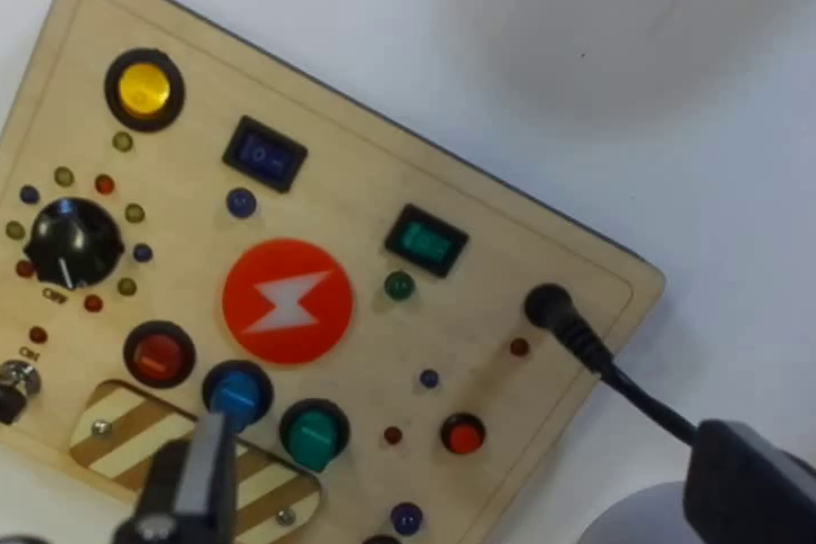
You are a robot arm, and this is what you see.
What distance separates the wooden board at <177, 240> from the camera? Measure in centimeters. 24.6
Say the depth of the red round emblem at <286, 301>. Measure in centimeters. 24.9
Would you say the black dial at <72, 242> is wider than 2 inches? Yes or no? No.
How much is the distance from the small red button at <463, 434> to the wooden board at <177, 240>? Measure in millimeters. 105
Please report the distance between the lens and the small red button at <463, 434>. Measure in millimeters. 256
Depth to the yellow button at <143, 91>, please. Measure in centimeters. 23.0
